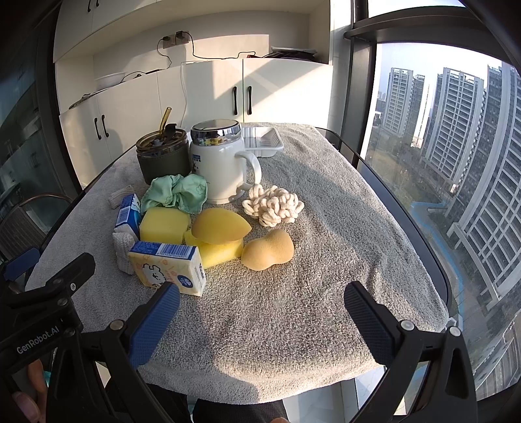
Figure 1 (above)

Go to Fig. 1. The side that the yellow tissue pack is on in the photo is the left.
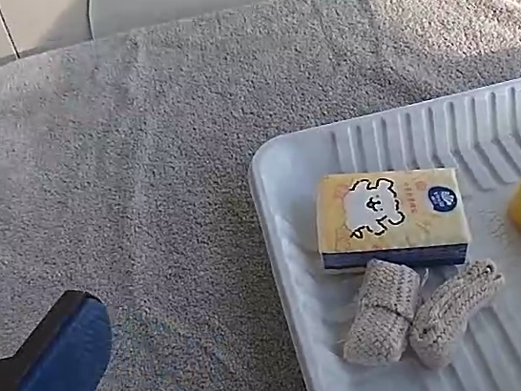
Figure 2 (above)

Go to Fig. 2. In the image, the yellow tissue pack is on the right.
